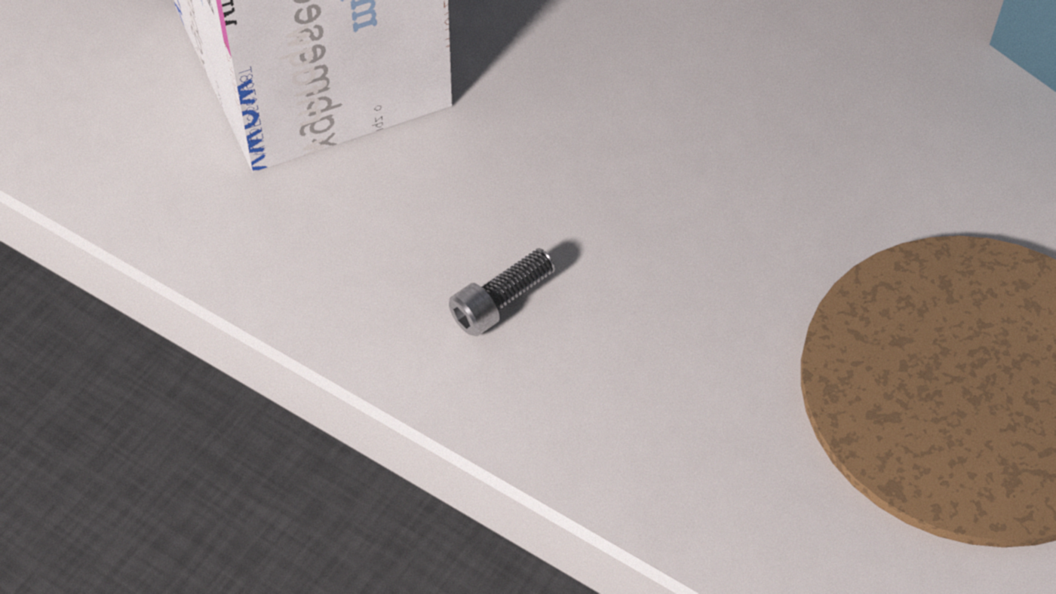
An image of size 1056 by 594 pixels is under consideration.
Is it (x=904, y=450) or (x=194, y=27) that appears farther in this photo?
(x=194, y=27)

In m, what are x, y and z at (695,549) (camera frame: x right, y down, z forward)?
(0.041, 0.061, 0.431)

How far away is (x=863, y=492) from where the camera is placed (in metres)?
0.44

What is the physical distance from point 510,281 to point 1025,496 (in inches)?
5.50

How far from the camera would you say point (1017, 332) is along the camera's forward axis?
464mm

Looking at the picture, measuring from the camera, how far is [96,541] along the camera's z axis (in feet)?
4.62

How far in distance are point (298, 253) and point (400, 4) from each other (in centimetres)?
7.2

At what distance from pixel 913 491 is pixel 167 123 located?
0.754ft

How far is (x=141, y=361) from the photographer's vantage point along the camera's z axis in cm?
150.6

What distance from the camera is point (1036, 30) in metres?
0.51

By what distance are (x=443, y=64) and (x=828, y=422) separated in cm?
14.5

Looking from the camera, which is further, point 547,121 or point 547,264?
point 547,121

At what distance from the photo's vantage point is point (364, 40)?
0.47 meters

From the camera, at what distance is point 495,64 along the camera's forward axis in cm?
52.0

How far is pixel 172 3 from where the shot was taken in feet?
1.75

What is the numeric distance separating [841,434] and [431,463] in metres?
0.10

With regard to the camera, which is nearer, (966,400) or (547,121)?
(966,400)

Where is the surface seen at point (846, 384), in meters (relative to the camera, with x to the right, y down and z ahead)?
(0.081, 0.022, 0.454)

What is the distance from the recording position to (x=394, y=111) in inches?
19.72

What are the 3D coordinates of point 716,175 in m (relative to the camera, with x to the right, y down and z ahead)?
(0.052, -0.034, 0.497)
